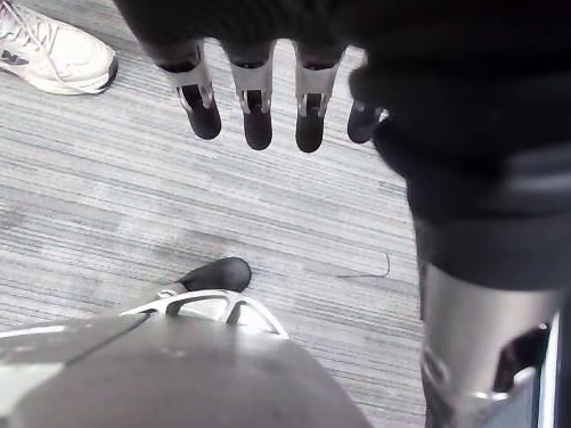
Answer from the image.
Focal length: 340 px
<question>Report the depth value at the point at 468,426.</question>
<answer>Looks like 92 mm.</answer>
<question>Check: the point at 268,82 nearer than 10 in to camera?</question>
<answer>yes</answer>
